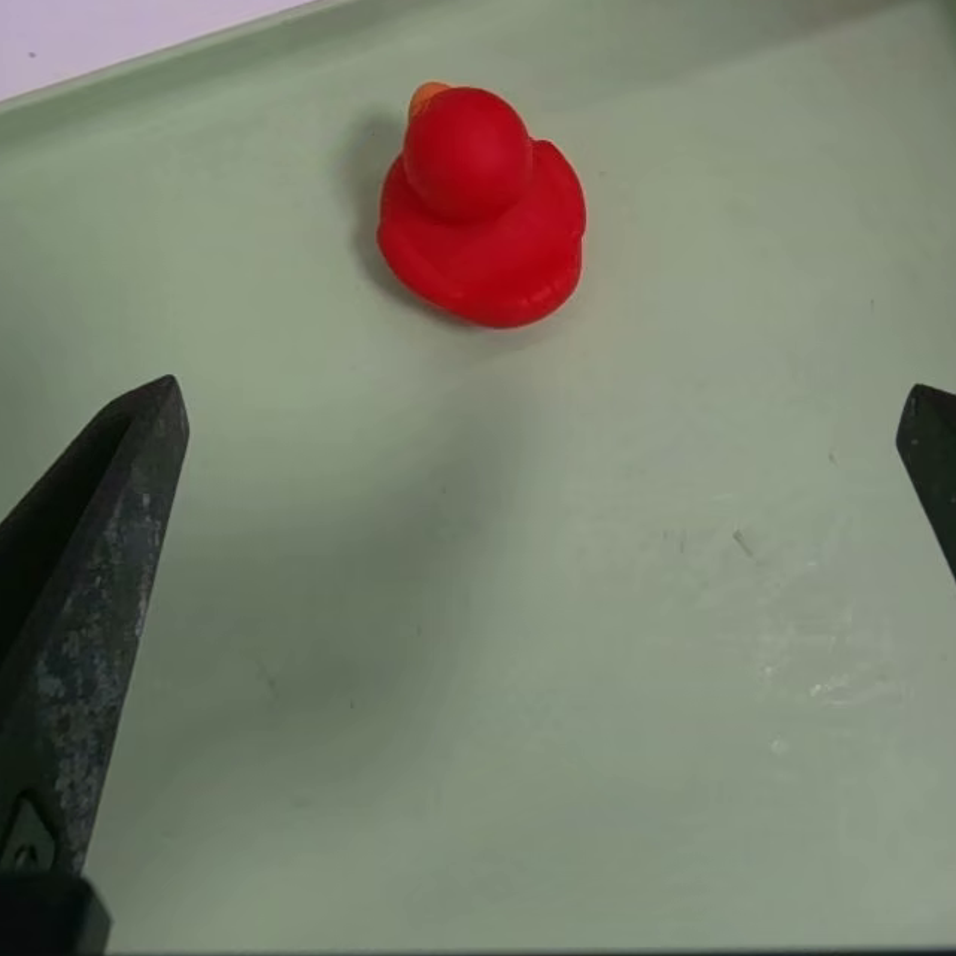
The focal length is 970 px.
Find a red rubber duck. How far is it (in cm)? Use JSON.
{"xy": [479, 212], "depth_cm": 20.2}
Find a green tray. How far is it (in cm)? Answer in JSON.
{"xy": [565, 697], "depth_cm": 21.7}
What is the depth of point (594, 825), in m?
0.21
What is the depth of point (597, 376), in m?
0.23
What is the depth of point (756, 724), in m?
0.22
